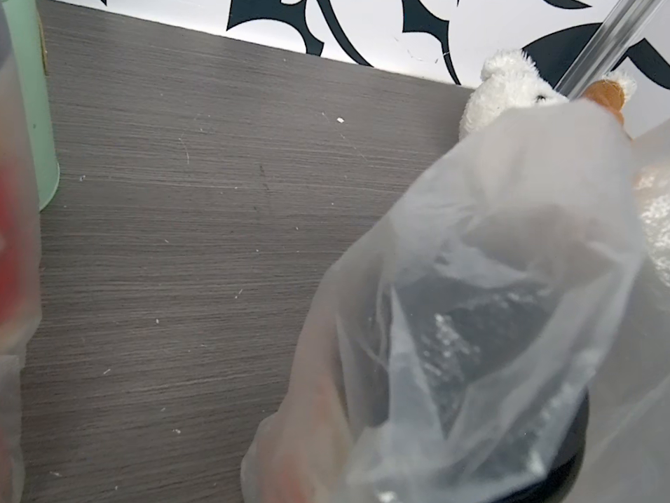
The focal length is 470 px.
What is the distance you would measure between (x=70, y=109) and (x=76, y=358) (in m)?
0.207

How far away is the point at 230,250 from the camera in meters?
0.364

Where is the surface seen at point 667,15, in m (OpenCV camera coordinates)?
(0.459, -0.302, 0.672)

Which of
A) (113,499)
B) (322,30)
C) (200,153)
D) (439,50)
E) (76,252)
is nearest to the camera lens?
(113,499)

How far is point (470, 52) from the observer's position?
2.270ft

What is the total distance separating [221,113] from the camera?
45.7 cm

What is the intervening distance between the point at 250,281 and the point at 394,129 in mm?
288

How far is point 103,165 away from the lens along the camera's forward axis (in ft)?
1.200

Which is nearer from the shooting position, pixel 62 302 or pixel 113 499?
pixel 113 499

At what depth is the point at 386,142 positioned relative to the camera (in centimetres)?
53.8

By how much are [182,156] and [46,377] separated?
203mm

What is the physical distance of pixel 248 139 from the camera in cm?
45.0

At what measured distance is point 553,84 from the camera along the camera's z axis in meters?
0.786

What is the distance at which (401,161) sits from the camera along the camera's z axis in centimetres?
52.5

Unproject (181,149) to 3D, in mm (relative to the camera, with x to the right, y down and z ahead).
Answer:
(-129, -79, 407)

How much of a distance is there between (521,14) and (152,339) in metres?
0.640

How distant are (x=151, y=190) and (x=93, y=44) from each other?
0.173 metres

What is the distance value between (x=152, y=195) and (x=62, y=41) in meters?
0.179

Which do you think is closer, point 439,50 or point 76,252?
point 76,252

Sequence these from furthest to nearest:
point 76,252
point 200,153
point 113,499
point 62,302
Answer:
point 200,153 > point 76,252 > point 62,302 > point 113,499

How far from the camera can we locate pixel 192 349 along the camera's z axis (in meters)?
0.303

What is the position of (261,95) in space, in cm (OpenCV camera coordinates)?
(-7.5, -14.8, 50.0)

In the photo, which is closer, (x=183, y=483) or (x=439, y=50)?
(x=183, y=483)
